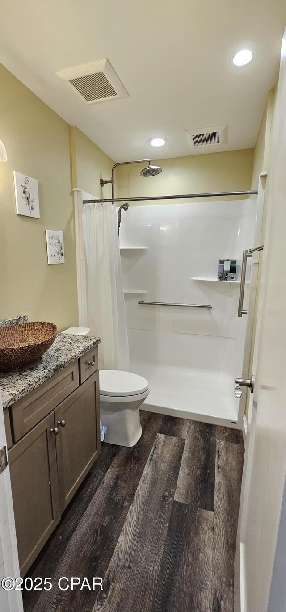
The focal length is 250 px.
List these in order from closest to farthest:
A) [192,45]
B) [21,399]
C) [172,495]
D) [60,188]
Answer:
[21,399]
[192,45]
[172,495]
[60,188]

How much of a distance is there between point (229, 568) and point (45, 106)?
9.15ft

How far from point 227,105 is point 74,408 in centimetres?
216

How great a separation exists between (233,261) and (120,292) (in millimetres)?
1188

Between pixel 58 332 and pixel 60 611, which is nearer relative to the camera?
pixel 60 611

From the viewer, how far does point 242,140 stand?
87.9 inches

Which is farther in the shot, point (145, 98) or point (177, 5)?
point (145, 98)

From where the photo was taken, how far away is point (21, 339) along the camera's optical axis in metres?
1.38

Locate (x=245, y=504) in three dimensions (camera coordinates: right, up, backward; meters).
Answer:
(0.40, -0.77, -0.99)

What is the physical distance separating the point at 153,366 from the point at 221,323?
0.93 metres

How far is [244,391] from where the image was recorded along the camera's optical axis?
2145mm

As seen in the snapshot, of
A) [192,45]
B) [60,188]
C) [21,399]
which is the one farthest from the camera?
[60,188]

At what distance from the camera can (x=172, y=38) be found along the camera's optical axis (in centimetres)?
122

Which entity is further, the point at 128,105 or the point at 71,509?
the point at 128,105

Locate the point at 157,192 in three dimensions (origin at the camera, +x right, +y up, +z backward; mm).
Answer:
(162, 1232, -2760)

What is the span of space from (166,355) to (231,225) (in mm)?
1586

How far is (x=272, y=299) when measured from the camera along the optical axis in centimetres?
67

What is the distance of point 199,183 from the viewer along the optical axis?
2.60m

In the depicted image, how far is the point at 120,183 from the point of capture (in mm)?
2855

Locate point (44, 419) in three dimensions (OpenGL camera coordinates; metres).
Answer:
(-0.44, -0.51, -1.13)

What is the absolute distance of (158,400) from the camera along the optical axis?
7.91 feet

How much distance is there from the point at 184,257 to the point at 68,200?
1345mm

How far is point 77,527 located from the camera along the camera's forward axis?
52.5 inches
